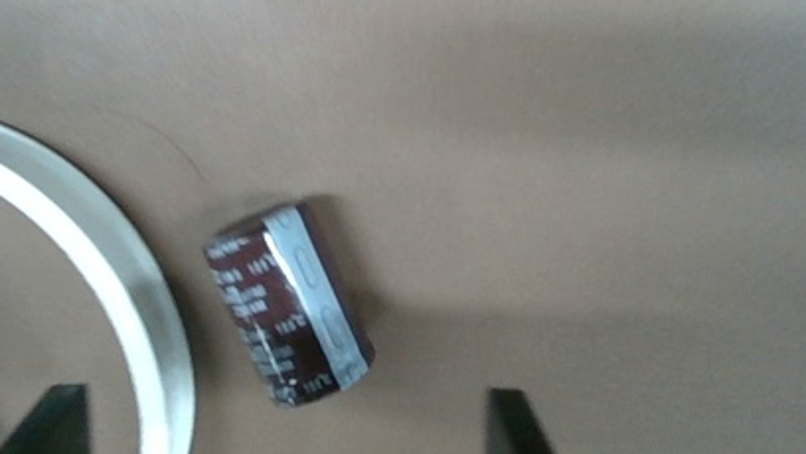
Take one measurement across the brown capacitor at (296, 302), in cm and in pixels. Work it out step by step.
Real size ≈ 2.6 cm
Opposite edges: (239, 329), (338, 284)
Size in the image = √((338 - 239)² + (329 - 284)²) = 109 px
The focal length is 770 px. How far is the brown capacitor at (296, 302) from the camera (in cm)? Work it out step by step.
Distance from the camera = focal length · real size / size in the image = 770 · 2.6 / 109 = 18.4 cm
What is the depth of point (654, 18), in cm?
18.8
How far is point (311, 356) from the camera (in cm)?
18.2
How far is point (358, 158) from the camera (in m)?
0.20
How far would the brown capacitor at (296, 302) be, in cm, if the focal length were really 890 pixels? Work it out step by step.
Distance from the camera = focal length · real size / size in the image = 890 · 2.6 / 109 = 21.2 cm
